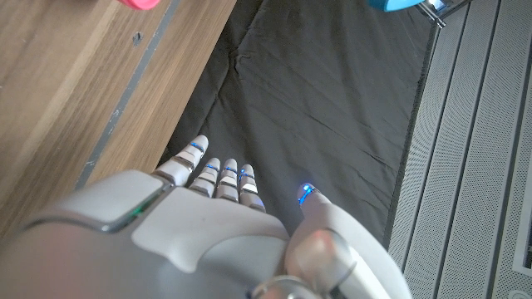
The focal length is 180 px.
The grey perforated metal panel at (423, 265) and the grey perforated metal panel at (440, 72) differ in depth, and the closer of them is the grey perforated metal panel at (423, 265).
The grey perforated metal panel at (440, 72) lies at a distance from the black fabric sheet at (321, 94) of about 142.0 centimeters.
